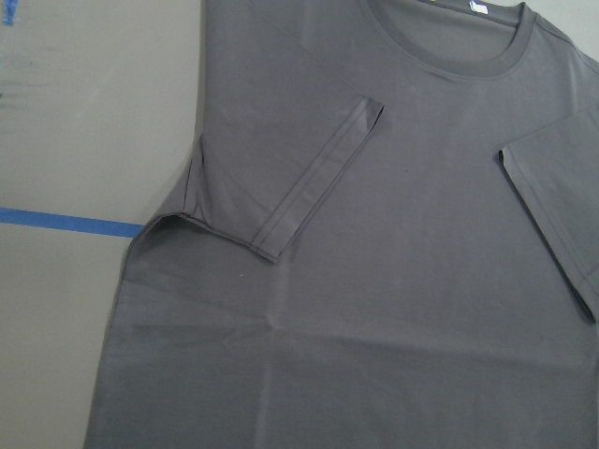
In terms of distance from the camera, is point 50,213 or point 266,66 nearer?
point 50,213

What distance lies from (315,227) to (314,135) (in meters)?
0.080

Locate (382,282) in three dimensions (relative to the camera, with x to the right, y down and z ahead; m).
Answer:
(0.065, 0.044, 0.343)

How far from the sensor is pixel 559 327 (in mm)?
372

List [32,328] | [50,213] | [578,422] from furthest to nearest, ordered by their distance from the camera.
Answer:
[578,422] → [50,213] → [32,328]

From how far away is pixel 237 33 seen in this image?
1.212 ft

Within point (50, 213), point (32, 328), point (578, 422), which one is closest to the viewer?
point (32, 328)

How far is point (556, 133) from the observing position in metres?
0.429

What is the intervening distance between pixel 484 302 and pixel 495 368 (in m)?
0.052

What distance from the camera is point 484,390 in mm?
340

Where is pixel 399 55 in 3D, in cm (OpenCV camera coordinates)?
(9.3, -16.0, 40.7)

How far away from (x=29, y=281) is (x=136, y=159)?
0.355 feet

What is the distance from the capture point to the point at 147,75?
0.339m

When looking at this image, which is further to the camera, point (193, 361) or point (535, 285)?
point (535, 285)

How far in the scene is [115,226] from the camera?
0.304m

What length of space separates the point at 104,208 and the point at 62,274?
0.052 m

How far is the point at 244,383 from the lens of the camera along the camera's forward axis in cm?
29.9

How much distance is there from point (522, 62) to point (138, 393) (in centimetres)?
46.3

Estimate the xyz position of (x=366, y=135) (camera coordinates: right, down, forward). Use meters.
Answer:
(0.057, -0.079, 0.374)

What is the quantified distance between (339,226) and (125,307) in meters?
0.166

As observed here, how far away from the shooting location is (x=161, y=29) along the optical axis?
0.352 metres

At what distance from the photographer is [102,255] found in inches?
11.69
